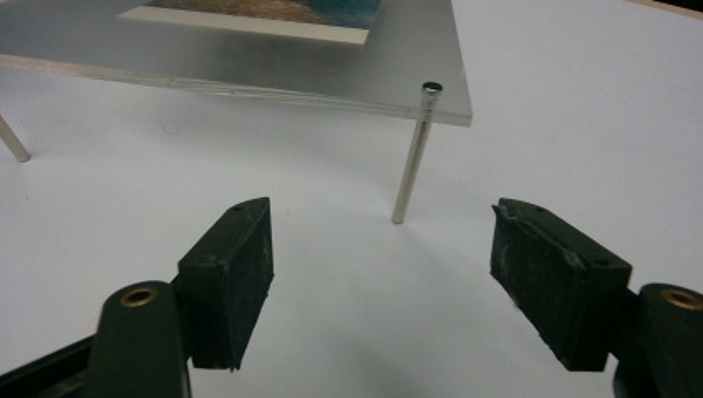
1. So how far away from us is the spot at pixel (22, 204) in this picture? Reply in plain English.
Somewhere near 182mm.
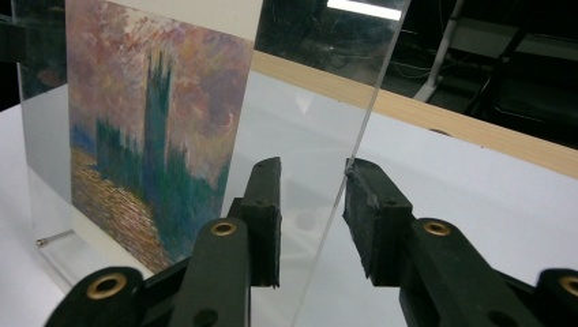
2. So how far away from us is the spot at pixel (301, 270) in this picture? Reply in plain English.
Somewhere near 106mm.
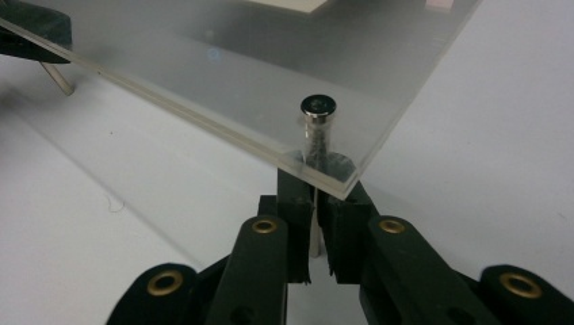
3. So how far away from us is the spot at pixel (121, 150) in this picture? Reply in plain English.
Somewhere near 168mm.
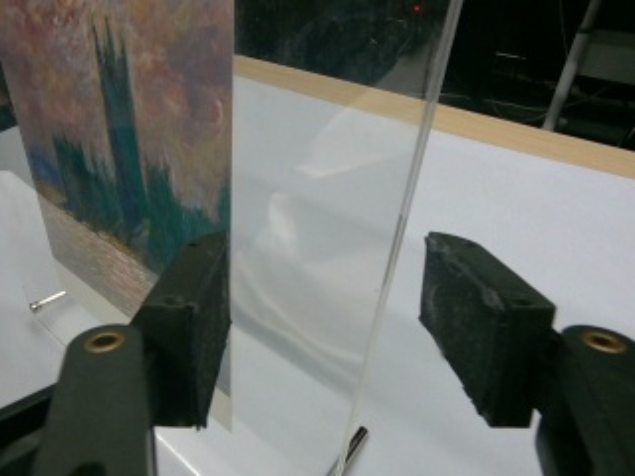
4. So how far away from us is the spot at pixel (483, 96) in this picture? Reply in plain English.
Somewhere near 1925mm.
